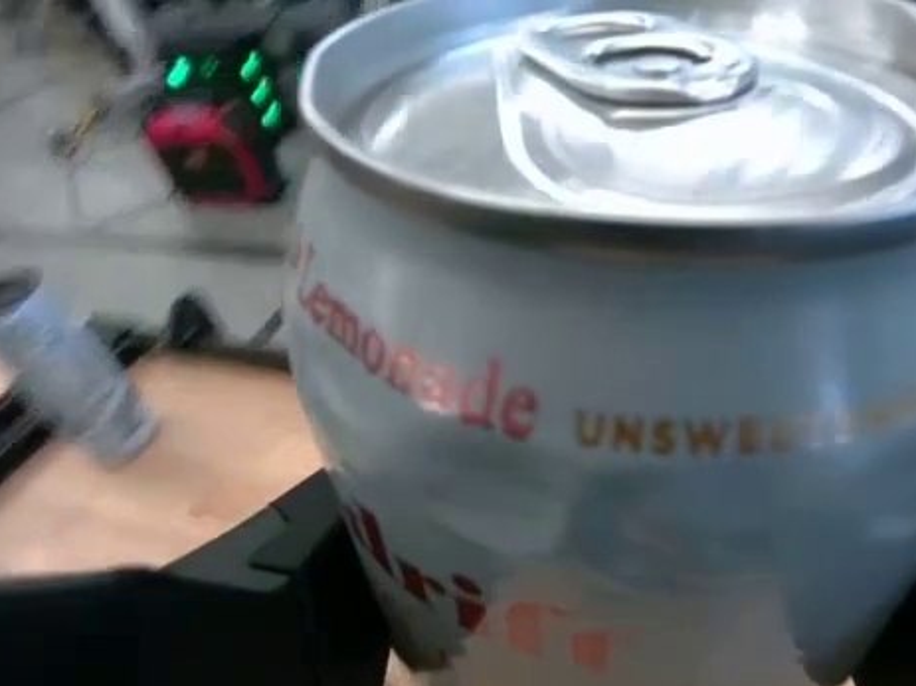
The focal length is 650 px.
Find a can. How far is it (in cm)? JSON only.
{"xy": [72, 384], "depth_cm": 47.4}
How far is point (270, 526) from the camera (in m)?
0.069
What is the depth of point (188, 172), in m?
2.659
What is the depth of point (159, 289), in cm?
227.5
